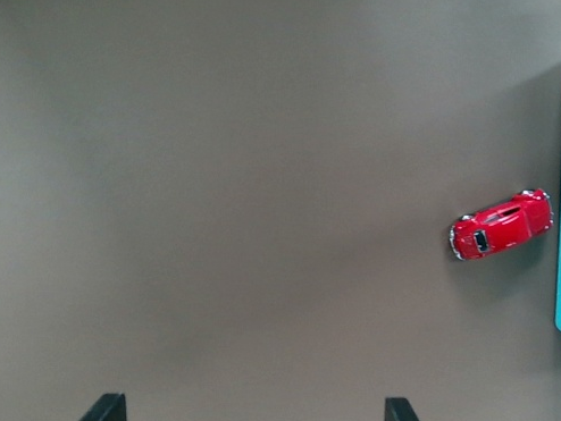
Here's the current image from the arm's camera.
(1) Sweeping right in the camera image, does the gripper travel away from or toward the red beetle toy?
Solution: toward
(2) Should someone who says the red beetle toy appears right of the gripper in the wrist camera view be corrected?
Solution: no
